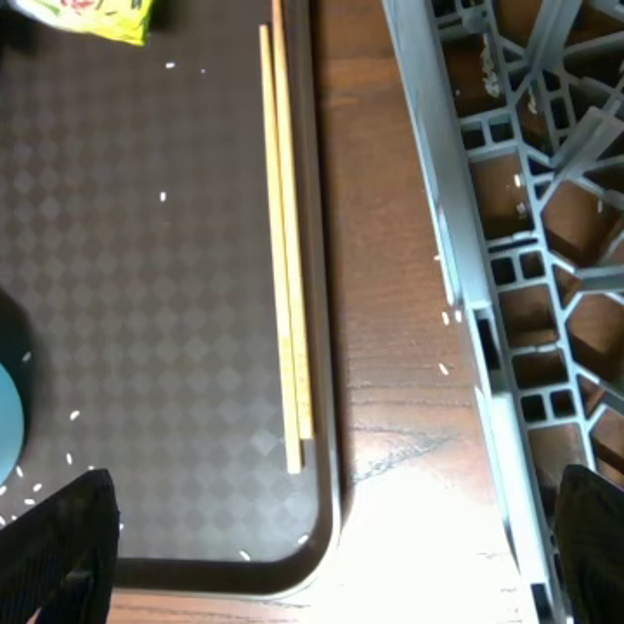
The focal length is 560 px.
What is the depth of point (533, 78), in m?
0.26
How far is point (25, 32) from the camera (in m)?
0.33
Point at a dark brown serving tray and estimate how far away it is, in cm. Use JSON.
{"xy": [97, 278], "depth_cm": 32.6}
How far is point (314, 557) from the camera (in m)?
0.30
